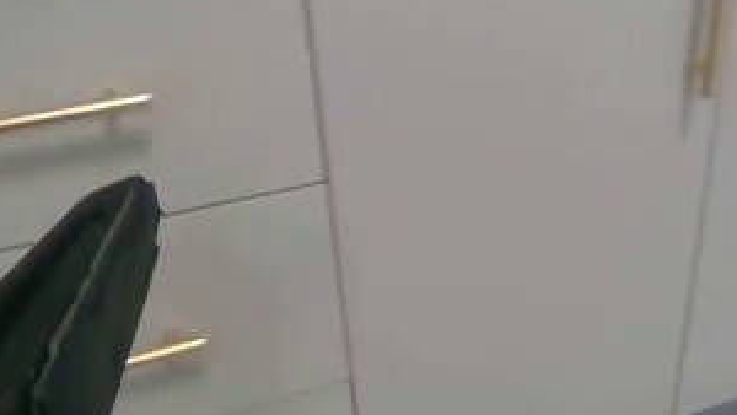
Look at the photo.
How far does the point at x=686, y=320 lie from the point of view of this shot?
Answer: 970 mm
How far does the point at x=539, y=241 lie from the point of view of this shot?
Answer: 823 mm
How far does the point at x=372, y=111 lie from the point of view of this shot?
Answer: 690 mm
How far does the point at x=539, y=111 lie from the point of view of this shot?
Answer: 747 mm
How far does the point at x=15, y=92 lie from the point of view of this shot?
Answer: 587 mm
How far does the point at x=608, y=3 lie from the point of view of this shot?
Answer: 713 mm
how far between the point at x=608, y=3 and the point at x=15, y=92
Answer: 495 mm
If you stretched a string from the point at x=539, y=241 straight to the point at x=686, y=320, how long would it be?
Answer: 281 mm
